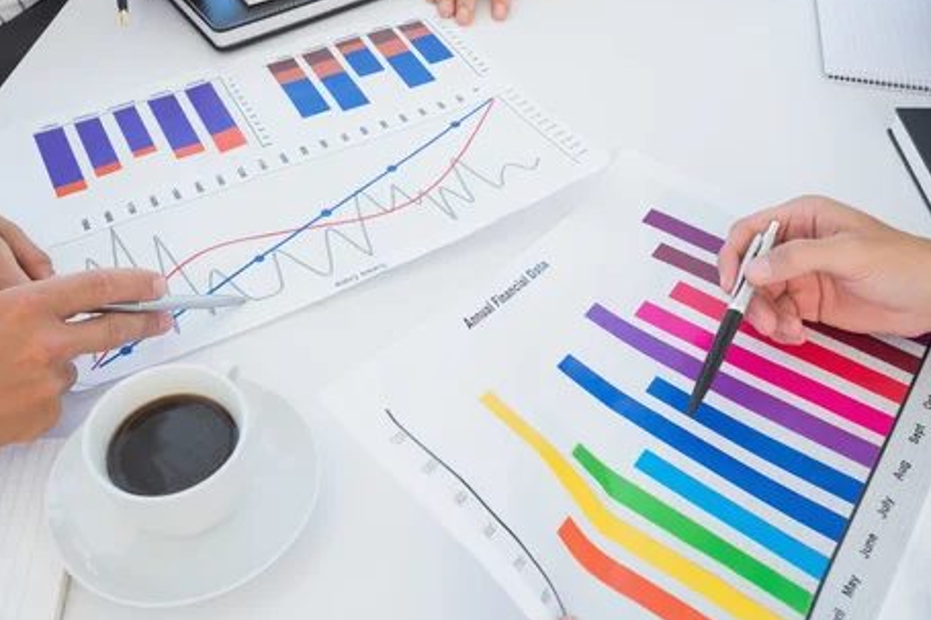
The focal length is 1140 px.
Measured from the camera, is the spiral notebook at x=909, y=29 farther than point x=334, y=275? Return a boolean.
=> True
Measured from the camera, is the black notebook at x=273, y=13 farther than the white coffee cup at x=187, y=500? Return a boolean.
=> True
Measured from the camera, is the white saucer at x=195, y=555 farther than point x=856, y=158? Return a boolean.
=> False
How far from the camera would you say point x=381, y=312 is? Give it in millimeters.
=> 612 mm.
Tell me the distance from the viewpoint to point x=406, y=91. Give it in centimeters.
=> 73.1 cm.
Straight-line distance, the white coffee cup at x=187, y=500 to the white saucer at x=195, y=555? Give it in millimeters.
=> 39 mm.
